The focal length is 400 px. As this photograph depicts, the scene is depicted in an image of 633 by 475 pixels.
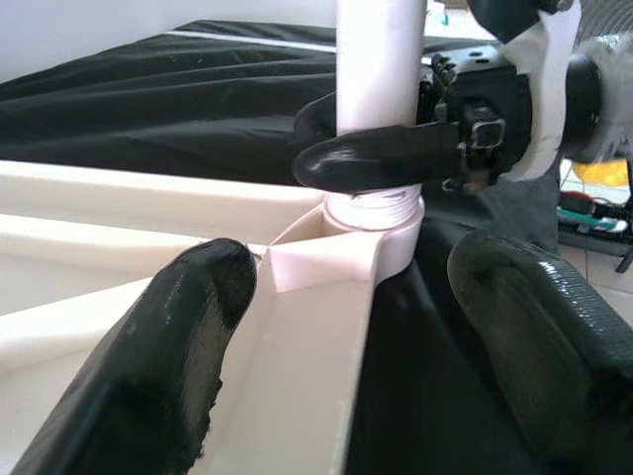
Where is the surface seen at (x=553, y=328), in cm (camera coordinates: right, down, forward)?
(3.8, 1.4, 6.4)

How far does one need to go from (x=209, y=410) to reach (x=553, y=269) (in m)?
0.068

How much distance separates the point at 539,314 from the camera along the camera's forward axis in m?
0.067

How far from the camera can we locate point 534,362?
68 mm

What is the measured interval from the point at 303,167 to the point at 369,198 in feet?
0.124

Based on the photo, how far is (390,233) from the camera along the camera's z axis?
20.7 centimetres

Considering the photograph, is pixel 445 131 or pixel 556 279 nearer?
pixel 556 279

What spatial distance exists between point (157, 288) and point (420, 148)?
0.425 feet

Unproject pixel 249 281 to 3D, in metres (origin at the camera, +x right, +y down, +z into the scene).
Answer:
(-0.016, 0.010, 0.097)

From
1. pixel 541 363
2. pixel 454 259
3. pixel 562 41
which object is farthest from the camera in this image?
pixel 562 41

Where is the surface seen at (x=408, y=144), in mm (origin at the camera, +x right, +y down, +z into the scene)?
(38, -39, 167)

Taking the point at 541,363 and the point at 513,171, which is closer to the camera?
the point at 541,363

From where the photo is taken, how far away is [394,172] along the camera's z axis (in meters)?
0.170

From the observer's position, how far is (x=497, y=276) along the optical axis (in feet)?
0.254

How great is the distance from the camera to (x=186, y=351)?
62 mm

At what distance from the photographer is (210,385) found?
0.241ft

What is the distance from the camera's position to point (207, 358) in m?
0.071

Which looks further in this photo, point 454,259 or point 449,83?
point 449,83

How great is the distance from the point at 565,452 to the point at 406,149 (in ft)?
0.414

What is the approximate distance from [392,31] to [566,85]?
0.258 feet

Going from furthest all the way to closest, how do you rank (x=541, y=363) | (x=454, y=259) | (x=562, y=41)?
1. (x=562, y=41)
2. (x=454, y=259)
3. (x=541, y=363)

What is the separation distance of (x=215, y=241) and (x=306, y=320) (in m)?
0.106

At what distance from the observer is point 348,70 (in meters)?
0.174
